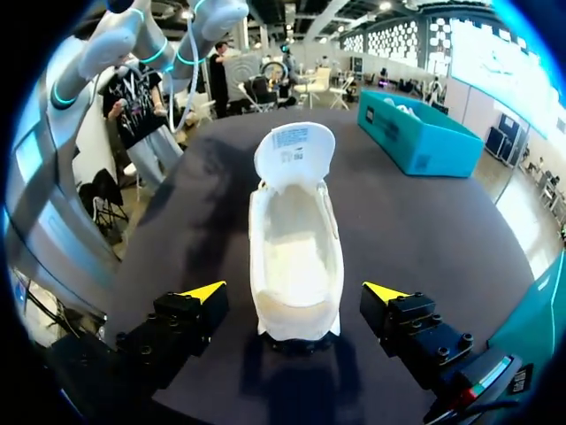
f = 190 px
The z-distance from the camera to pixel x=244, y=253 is 27 cm.
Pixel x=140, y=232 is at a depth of 30 cm.
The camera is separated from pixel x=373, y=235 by 28 cm.
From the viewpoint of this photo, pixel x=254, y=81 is 197 cm away.
